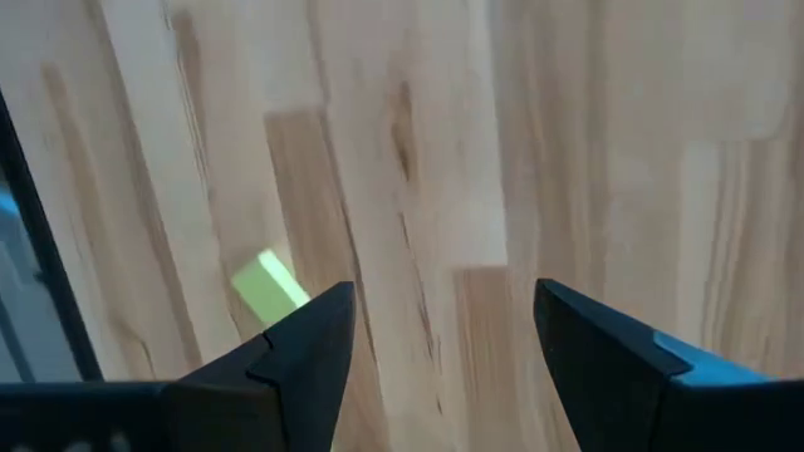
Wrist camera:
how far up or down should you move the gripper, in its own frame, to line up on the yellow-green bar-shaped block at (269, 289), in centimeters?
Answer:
down: 7.2cm
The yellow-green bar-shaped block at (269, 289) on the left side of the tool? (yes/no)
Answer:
yes
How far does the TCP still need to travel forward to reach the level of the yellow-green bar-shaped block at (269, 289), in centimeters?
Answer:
approximately 13.2cm
